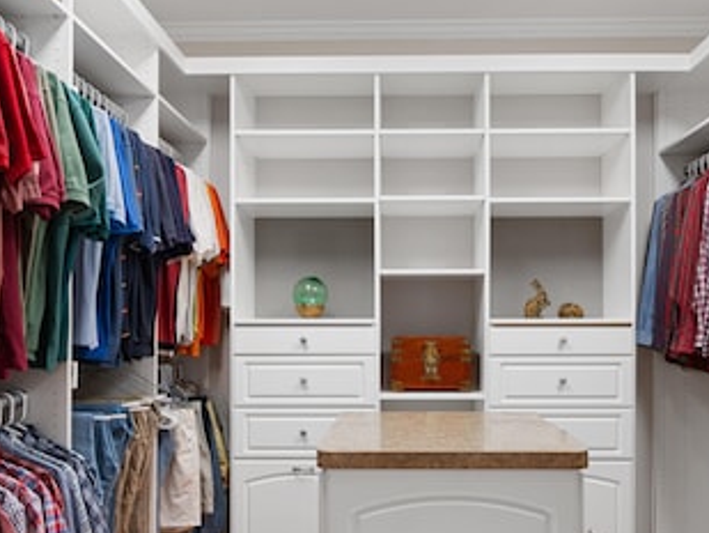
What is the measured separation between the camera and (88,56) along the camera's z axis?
2817 millimetres

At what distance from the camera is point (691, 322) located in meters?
3.15

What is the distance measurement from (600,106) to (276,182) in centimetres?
157

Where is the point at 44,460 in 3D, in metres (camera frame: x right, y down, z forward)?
(-0.77, 0.49, 2.11)

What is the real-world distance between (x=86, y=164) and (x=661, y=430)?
2876mm

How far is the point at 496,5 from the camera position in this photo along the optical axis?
3885 mm

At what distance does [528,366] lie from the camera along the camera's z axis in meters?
3.46

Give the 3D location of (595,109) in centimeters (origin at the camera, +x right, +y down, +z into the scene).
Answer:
(114, -74, 398)

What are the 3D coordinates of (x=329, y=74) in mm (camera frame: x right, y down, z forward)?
(-104, -812, 3646)

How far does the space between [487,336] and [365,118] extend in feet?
4.13

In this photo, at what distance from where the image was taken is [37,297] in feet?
6.63

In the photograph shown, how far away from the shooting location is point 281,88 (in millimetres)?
3861

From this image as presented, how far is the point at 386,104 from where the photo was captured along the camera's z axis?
4.06 metres

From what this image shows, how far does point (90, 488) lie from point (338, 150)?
6.80 ft

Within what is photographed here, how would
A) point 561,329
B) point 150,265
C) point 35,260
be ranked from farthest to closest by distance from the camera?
point 561,329
point 150,265
point 35,260

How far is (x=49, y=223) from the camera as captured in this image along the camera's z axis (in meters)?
2.08

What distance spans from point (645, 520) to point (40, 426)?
9.37ft

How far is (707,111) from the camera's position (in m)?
3.88

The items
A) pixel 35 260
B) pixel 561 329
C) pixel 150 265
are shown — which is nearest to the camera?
pixel 35 260

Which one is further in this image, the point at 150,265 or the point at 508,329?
the point at 508,329

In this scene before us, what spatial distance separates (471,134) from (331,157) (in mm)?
750

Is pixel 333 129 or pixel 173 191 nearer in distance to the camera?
pixel 173 191

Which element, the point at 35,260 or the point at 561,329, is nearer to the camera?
the point at 35,260
